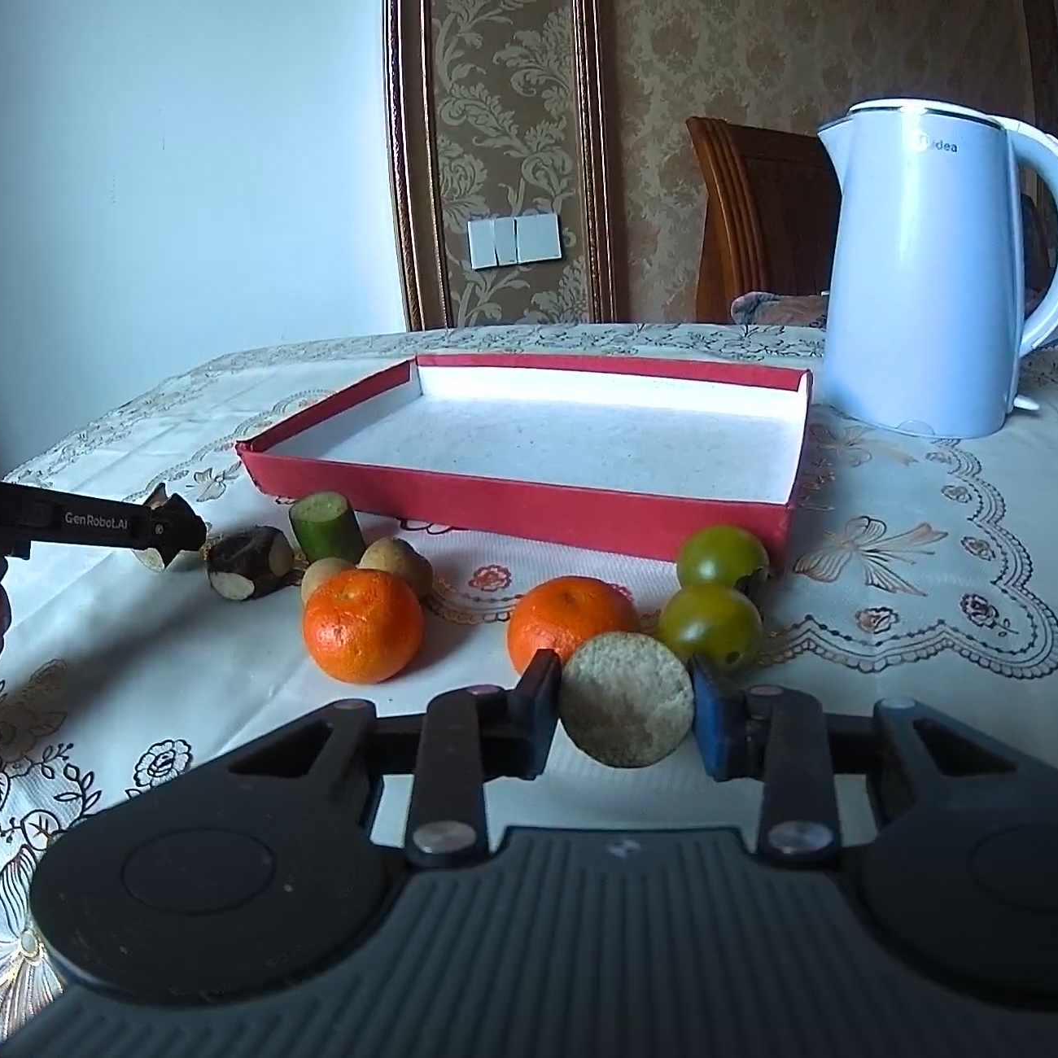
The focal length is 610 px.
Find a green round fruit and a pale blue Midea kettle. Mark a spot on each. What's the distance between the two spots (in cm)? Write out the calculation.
Green round fruit: at (714, 622), depth: about 18.3 cm
Pale blue Midea kettle: at (927, 328), depth: about 34.9 cm
Offset in the image plane: about 23.1 cm
Depth offset = 34.9 - 18.3 = 16.6 cm
Total distance = sqrt(offset in the image plane^2 + depth offset^2) = sqrt(23.1^2 + 16.6^2) = 28.4 cm
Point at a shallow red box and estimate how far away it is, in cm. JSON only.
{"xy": [601, 453], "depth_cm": 35.2}
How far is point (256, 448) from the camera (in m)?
0.334
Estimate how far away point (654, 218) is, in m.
1.178
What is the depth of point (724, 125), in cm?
111.7
